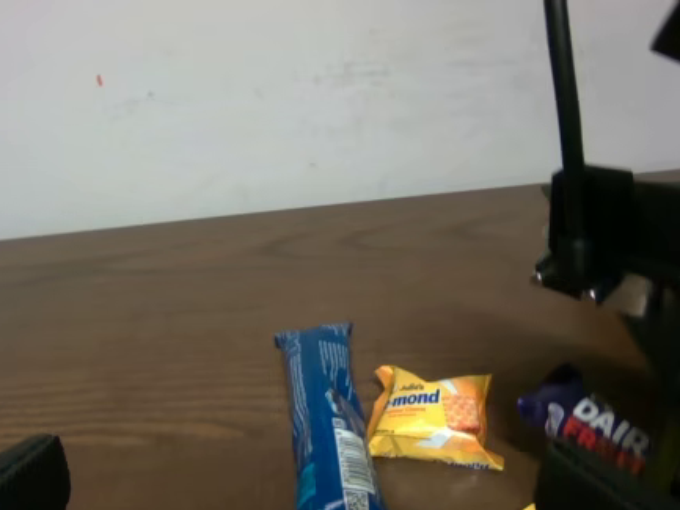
Input: How far forward of the tool tip is the long blue bar, along the tool axis?
Output: Looks like 12.0 cm.
Input: How far does the small yellow almond packet lie from the point of view of this shot?
Output: Approximately 27.7 cm.
Input: On which side, left or right, of the fingers is the small yellow almond packet?
Output: right
